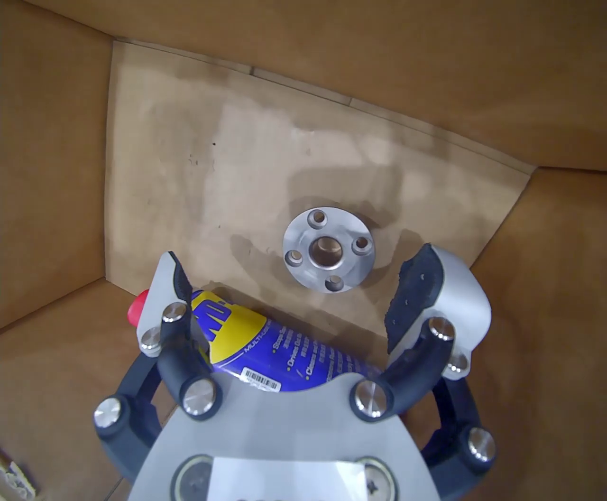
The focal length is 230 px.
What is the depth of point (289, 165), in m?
0.149
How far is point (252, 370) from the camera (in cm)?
13.9
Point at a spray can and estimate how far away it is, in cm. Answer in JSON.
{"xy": [284, 347], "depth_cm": 15.1}
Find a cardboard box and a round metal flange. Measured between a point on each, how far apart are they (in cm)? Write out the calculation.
Cardboard box: at (57, 142), depth ~ 14.6 cm
Round metal flange: at (328, 250), depth ~ 14.0 cm
Gap in the image plane ~ 20.1 cm
Depth gap = 14.6 - 14.0 = 0.6 cm
Total distance = sqrt(gap in the image plane**2 + depth gap**2) = sqrt(20.1**2 + 0.6**2) = 20.1 cm
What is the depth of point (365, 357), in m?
0.182
